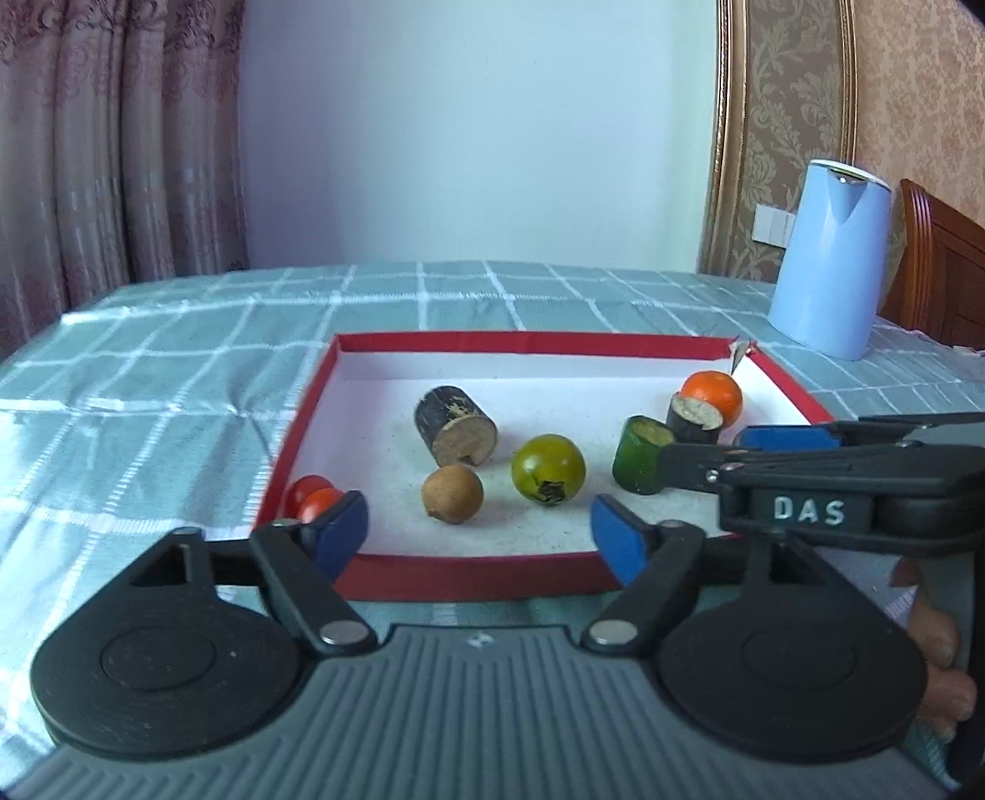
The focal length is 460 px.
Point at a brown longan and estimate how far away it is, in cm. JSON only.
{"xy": [452, 494], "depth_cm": 18.9}
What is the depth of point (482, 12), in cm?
81.9
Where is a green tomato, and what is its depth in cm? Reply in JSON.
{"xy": [547, 469], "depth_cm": 20.0}
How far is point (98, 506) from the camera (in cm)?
17.7
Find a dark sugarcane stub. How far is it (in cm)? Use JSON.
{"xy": [455, 424], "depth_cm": 21.5}
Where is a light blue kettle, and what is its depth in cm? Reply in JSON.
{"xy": [827, 259], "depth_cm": 40.3}
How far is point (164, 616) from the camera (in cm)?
5.3
